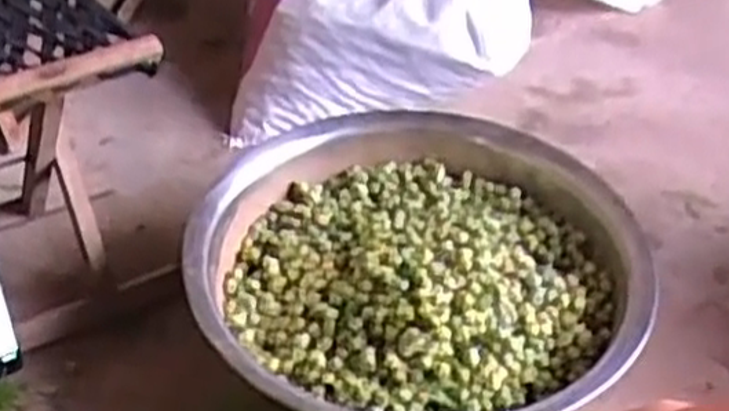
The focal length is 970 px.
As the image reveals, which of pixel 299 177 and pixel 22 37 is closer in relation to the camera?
pixel 22 37

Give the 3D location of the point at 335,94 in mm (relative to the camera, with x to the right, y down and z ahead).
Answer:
(-38, -143, 1253)

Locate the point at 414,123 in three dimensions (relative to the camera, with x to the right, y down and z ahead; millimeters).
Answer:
(56, -94, 1125)

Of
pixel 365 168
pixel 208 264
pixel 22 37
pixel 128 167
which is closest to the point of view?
pixel 22 37

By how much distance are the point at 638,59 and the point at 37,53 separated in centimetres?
93.7

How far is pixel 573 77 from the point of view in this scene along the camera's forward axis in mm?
1432

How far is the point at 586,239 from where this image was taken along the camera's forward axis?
104.4cm

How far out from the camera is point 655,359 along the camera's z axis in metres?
1.029

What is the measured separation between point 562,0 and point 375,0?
0.456 metres

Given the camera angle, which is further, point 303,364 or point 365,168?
point 365,168

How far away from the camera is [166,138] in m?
1.298

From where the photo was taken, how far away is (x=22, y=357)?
980 millimetres

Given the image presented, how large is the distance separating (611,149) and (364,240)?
1.516 feet

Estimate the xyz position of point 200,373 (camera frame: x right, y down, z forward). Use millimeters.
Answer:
(-182, 186, 1062)

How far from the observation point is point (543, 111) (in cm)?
135.1

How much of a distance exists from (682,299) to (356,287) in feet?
1.340

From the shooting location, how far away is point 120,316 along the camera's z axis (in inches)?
40.46

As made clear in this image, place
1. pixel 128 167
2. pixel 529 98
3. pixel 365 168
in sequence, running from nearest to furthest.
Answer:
pixel 365 168
pixel 128 167
pixel 529 98

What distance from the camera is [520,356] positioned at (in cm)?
90.4

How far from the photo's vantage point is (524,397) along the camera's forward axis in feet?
2.886

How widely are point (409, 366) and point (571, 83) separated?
0.680 m

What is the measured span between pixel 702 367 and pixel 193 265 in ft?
1.770

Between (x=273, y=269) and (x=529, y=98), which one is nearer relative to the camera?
(x=273, y=269)
